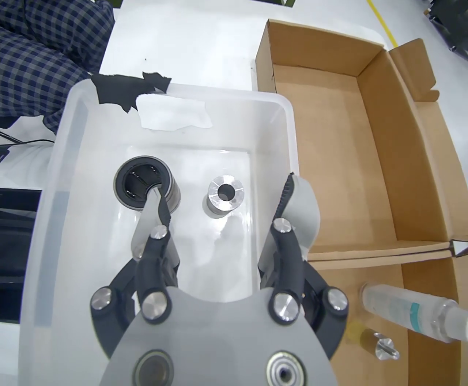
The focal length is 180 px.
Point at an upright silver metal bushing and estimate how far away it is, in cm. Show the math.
Pixel: (213, 191)
Edges: (222, 214), (228, 175)
Apparent size = sqrt((228 - 222)^2 + (214 - 175)^2) = 39 px
Actual size ≈ 4.1 cm
Distance from the camera = focal length * actual size / apparent size = 180 * 4.1 / 39 = 18.9 cm
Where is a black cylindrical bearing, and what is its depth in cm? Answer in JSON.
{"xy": [131, 175], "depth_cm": 16.4}
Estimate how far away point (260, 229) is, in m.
0.22
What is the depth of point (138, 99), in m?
0.16
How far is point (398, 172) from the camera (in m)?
0.25
